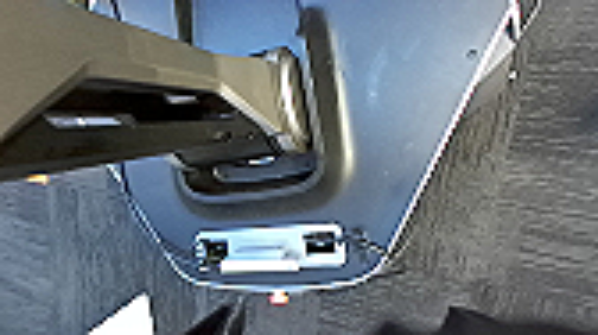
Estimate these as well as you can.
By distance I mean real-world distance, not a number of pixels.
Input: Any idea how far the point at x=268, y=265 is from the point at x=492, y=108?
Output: About 497 mm.
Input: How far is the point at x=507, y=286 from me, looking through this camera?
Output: About 613 mm.
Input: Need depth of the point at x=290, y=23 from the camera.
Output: About 433 mm.
